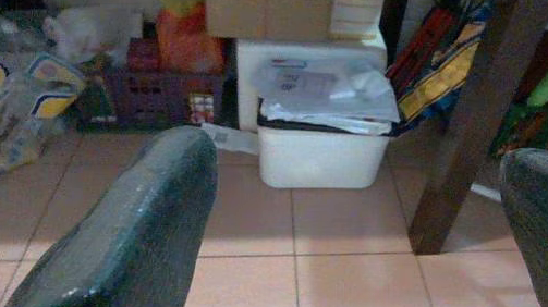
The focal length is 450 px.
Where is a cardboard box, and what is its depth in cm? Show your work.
Pixel: (243, 10)
Opposite edges: (206, 8), (378, 19)
Apparent span = sqrt((378 - 206)^2 + (19 - 8)^2) = 172 px
Physical span ≈ 42.7 cm
Depth = focal length * physical span / apparent span = 450 * 42.7 / 172 = 111.7 cm
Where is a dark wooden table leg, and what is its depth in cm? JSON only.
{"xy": [519, 21], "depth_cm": 64.1}
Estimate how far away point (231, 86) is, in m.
1.208
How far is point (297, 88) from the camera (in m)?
0.992
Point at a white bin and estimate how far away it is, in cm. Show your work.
Pixel: (296, 157)
Opposite edges: (260, 155), (378, 166)
Apparent span = sqrt((378 - 260)^2 + (166 - 155)^2) = 119 px
Physical span ≈ 28.3 cm
Depth = focal length * physical span / apparent span = 450 * 28.3 / 119 = 107.0 cm
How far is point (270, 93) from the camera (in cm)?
97.0
